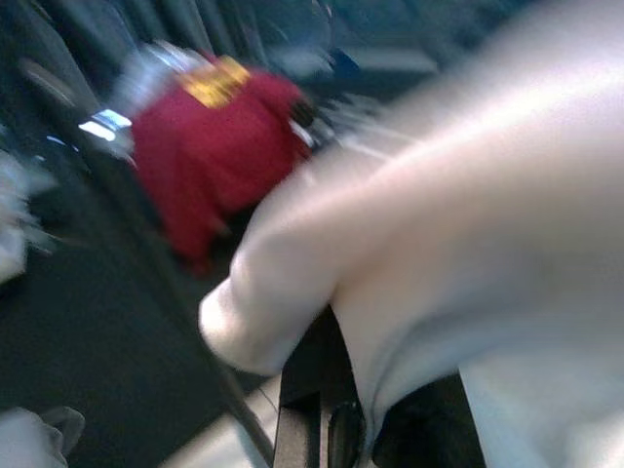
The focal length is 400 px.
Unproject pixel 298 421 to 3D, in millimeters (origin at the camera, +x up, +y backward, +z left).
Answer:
(-29, -60, 3)

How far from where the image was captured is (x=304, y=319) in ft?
0.237

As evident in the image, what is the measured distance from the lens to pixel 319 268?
6.7 cm

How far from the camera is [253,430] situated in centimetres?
89.8

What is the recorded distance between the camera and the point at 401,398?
0.063 metres

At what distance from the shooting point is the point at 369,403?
64mm

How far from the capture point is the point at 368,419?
0.210ft

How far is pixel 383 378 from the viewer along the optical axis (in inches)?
2.50

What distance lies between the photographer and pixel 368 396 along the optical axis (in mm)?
64

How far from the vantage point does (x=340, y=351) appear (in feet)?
0.211
